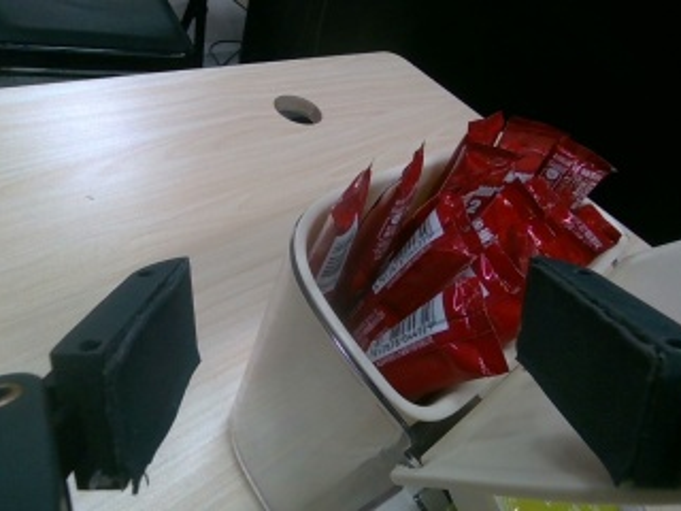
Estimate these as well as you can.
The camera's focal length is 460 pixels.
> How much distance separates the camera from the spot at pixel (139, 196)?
The depth is 30.7cm.
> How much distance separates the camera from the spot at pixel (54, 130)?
The depth is 32.0cm.
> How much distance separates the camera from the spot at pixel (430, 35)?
The depth is 106.8cm.
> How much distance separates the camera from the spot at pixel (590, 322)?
The depth is 7.5cm.
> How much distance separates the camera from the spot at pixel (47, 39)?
The depth is 79.9cm.
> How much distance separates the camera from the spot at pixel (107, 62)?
The depth is 87.4cm.
